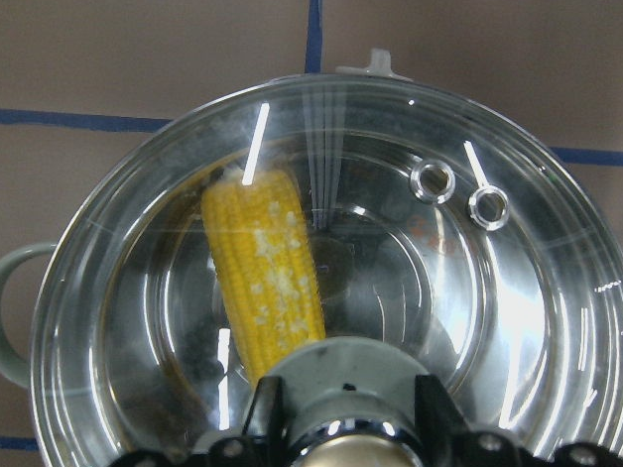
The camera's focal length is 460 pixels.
Please tell me the depth of the corn as seen from the camera. -> Estimated at 0.229 meters.
How far does the camera sit from the spot at (344, 322)? -> 0.286 meters.
Do you have the lid in sight? -> yes
